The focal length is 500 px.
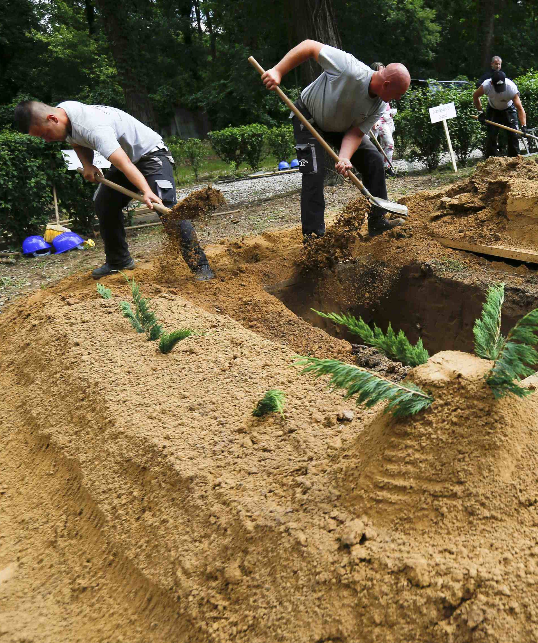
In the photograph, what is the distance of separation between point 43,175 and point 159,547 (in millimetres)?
6850

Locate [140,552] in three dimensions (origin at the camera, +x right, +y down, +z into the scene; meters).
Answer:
(-0.48, 0.86, 1.86)

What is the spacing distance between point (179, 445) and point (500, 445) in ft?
4.18

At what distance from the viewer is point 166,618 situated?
1.65 metres

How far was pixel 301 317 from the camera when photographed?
416 cm

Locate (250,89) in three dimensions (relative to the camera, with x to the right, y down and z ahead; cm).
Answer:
(-83, -1067, 2306)

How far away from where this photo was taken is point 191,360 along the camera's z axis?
113 inches

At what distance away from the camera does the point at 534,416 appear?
161 centimetres

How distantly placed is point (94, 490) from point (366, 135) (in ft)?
13.0

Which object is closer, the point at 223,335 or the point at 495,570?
the point at 495,570

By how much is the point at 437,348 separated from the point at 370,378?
3.02 m

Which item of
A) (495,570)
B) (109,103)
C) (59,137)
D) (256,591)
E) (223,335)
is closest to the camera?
(495,570)

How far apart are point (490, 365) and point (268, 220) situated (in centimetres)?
599

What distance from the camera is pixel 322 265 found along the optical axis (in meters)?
4.49

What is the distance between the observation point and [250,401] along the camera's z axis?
2.38 metres

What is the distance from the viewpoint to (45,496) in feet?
7.84

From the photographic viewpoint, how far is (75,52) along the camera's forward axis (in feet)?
76.3

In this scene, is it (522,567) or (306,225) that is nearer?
(522,567)

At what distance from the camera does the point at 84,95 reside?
22.4 metres

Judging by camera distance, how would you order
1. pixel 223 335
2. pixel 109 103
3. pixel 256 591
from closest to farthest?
1. pixel 256 591
2. pixel 223 335
3. pixel 109 103

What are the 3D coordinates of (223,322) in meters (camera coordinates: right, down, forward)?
(-0.30, 0.01, 3.35)

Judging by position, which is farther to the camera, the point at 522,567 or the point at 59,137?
the point at 59,137

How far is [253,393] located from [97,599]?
106 centimetres
